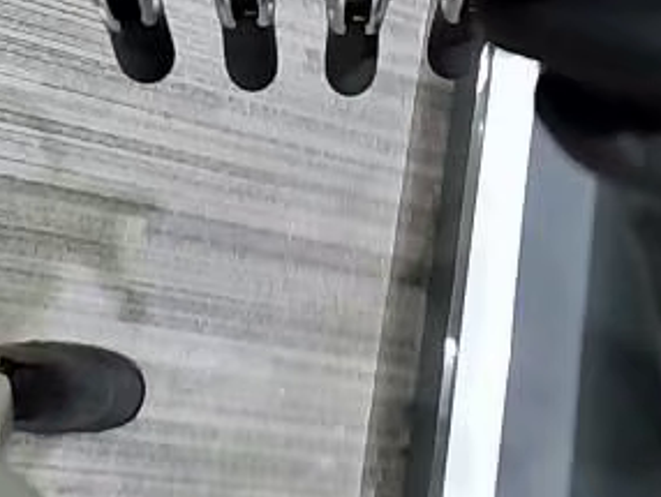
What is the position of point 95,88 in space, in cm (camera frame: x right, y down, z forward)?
(-19.5, -13.2, 58.5)

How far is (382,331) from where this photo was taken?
66.6 cm

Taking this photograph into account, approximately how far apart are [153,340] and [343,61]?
45.7 cm

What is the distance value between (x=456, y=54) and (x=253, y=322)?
0.510 metres

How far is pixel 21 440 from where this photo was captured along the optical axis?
0.566 metres

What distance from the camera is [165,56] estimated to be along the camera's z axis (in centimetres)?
18.3

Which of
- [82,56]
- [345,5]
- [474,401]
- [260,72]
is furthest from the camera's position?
[82,56]

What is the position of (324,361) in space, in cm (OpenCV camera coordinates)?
(-0.5, 9.9, 64.7)

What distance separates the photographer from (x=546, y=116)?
7.0 cm

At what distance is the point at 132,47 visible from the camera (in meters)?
0.173

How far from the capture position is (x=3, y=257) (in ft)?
1.845

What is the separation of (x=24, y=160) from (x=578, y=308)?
0.451 metres

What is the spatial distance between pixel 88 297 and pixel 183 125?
160 mm

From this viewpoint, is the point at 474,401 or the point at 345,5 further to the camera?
the point at 474,401

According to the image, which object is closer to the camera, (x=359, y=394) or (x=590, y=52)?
(x=590, y=52)

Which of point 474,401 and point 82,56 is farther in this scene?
point 82,56

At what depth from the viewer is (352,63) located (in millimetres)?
183

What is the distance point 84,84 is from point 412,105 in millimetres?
298

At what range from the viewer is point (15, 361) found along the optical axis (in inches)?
21.90

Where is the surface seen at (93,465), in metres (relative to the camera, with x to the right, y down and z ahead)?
(-0.185, 0.168, 0.584)

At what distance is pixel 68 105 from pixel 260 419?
30.8cm

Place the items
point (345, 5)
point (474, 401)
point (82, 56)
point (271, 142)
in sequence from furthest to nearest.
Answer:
point (271, 142) → point (82, 56) → point (474, 401) → point (345, 5)

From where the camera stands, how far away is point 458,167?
603 millimetres
